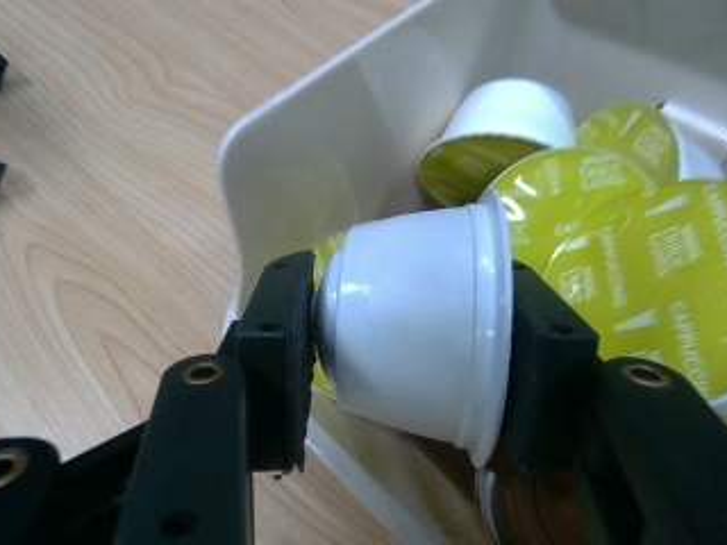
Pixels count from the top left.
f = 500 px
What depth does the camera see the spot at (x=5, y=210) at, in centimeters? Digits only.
24

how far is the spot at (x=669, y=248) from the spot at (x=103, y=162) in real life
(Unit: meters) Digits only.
0.26

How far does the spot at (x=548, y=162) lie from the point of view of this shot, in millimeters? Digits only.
124

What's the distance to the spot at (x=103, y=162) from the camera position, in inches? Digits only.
10

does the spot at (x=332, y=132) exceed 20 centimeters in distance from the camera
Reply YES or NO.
NO

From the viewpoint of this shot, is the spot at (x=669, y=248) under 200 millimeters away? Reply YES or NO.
YES

